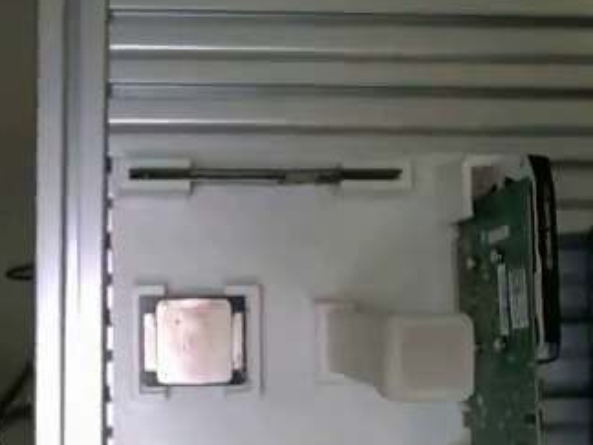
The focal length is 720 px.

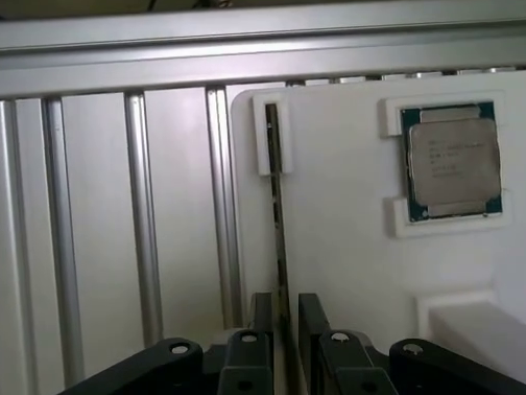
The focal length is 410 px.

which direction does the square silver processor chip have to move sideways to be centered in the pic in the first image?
right
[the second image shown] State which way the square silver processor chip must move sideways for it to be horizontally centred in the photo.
left
